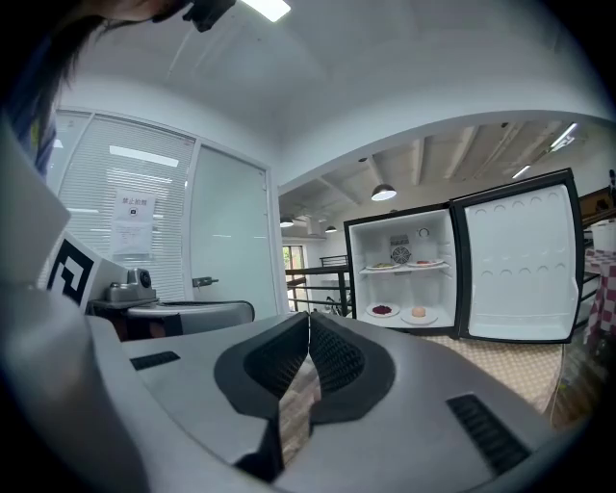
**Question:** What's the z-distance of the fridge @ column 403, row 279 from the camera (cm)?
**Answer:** About 62.8 centimetres.

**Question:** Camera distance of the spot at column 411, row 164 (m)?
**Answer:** About 3.351 metres.

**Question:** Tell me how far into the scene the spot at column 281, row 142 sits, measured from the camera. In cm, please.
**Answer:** About 206.1 centimetres.

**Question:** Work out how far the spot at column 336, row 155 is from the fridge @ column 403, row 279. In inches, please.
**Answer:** About 56.6 inches.

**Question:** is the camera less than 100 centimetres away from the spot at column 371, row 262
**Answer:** Yes.

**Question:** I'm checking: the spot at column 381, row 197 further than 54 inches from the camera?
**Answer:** Yes.

